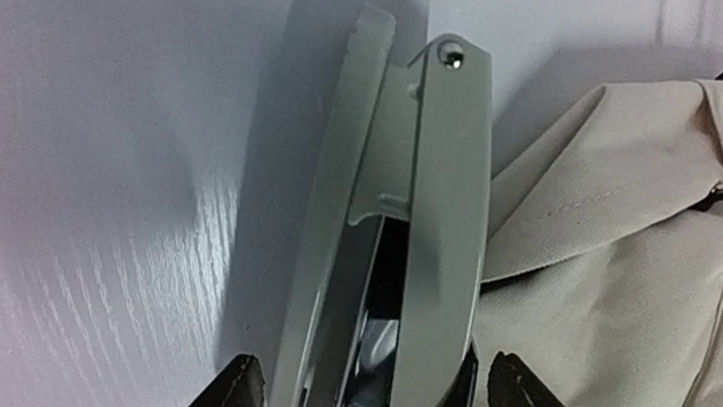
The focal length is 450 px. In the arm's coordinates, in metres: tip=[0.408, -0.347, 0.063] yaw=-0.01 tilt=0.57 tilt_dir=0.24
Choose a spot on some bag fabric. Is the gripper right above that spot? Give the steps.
Bag fabric: at (652, 266)
Spot straight below the gripper: (333, 315)
Gap right in the picture ≈ 0.111 m
Gap up in the picture ≈ -0.009 m (measured parallel to the ground, though from here the point appears above the landing spot)
Picture right, in the arm's axes = (cos(yaw), sin(yaw)) = (cos(-0.01), sin(-0.01)) = (1.000, -0.010)
Picture up, in the arm's axes = (-sin(yaw), cos(yaw)) = (0.010, 1.000)
Move = gap right · picture right + gap up · picture up = 0.111 · (1.000, -0.010) + (-0.009) · (0.010, 1.000) = (0.111, -0.010) m
Target = tip + move = (0.408, -0.347) + (0.111, -0.010) = (0.519, -0.357) m
Distance to move = √(0.111² + (-0.010)²) = 0.111 m
Lined up (within 0.02 m)? 0.111 ≥ 0.02, so no
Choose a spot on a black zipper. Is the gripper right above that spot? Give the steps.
Black zipper: at (715, 198)
Spot straight below the gripper: (333, 315)
Gap right in the picture ≈ 0.165 m
Gap up in the picture ≈ 0.005 m
Picture right, in the arm's axes = (cos(yaw), sin(yaw)) = (cos(-0.01), sin(-0.01)) = (1.000, -0.010)
Picture up, in the arm's axes = (-sin(yaw), cos(yaw)) = (0.010, 1.000)
Move = gap right · picture right + gap up · picture up = 0.165 · (1.000, -0.010) + 0.005 · (0.010, 1.000) = (0.165, 0.003) m
Target = tip + move = (0.408, -0.347) + (0.165, 0.003) = (0.573, -0.344) m
Distance to move = √(0.165² + 0.003²) = 0.165 m
Lined up (within 0.02 m)? 0.165 ≥ 0.02, so no
